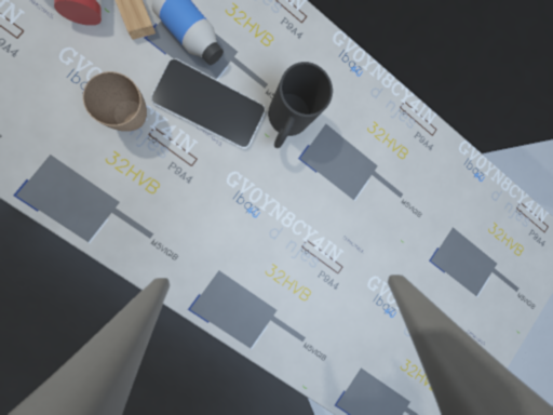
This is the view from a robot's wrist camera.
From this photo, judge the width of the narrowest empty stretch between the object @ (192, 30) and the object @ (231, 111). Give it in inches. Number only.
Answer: 0.6
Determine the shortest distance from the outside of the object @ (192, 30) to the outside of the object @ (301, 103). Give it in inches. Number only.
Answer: 3.8
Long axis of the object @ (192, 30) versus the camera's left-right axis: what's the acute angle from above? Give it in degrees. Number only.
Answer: 48
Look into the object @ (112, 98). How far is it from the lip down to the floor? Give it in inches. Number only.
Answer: 2.7
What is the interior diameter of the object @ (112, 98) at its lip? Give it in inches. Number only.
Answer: 2.5
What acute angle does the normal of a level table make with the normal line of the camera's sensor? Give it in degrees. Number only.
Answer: 9
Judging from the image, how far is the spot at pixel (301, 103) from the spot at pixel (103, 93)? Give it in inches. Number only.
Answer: 11.2
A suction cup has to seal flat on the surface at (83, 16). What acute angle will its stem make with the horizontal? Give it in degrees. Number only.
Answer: 0
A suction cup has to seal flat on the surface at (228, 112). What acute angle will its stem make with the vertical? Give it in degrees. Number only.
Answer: 0
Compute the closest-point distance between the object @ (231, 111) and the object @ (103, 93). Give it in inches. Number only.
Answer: 0.5
